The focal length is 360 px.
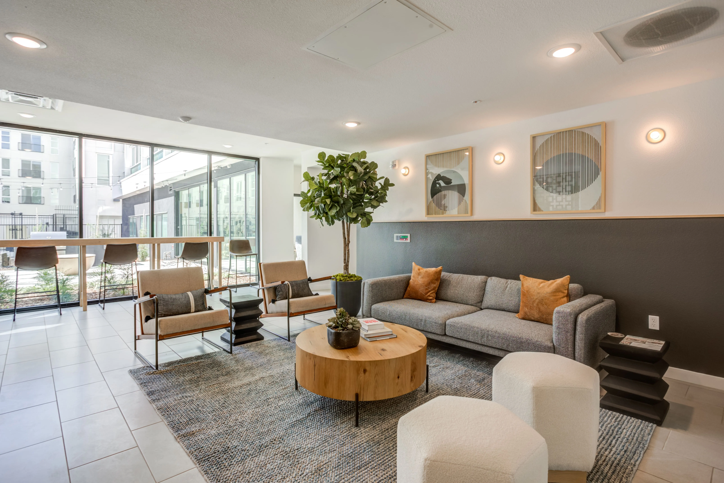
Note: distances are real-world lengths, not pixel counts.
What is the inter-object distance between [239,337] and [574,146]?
3989mm

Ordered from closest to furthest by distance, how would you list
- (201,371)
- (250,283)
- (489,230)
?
(201,371) < (489,230) < (250,283)

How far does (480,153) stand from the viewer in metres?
4.39

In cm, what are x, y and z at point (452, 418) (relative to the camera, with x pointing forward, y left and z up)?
(149, -37, -73)

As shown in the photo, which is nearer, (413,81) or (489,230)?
(413,81)

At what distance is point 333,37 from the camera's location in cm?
227

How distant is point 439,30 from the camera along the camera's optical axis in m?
2.19

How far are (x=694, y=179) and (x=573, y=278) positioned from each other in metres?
1.26

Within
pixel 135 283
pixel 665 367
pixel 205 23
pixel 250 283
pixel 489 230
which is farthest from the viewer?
pixel 250 283

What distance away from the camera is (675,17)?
6.81 feet

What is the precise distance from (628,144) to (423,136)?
2.20 metres

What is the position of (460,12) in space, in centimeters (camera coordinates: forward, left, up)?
(202, -55, 127)

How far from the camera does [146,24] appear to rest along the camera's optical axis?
2127mm

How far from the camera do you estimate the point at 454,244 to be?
465 cm

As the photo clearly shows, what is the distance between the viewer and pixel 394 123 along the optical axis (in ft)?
13.6

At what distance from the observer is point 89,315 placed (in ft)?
16.8

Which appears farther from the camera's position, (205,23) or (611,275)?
(611,275)

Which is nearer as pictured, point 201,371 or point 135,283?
point 201,371

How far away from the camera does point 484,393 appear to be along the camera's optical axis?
278 cm

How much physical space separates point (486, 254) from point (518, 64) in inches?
88.7

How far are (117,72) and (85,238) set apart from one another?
11.6 feet

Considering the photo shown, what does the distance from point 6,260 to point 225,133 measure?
139 inches

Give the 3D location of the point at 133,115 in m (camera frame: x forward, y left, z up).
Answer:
(4.82, 3.03, 1.68)
